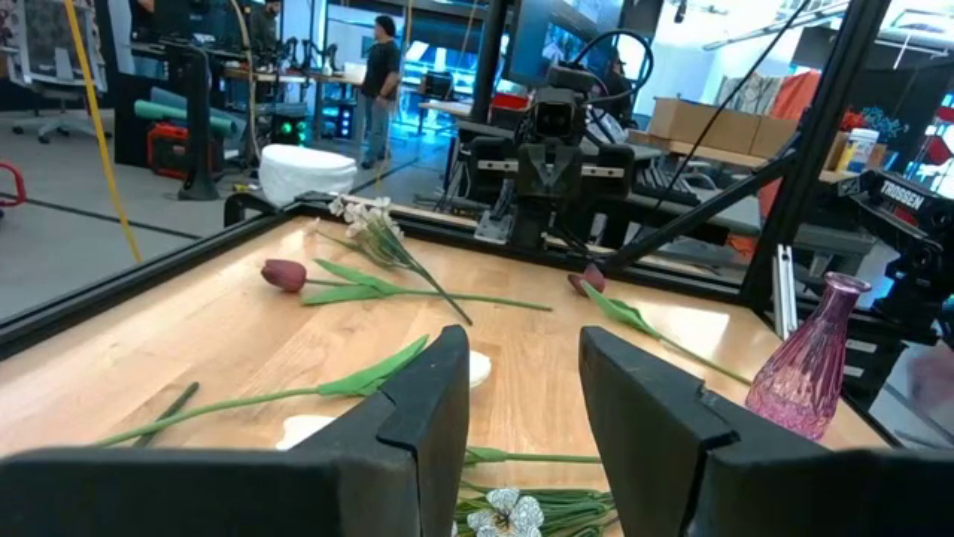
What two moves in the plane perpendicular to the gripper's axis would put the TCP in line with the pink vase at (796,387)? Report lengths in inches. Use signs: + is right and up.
[10.8, -7.4]

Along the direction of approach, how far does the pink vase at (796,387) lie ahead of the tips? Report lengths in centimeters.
27.7

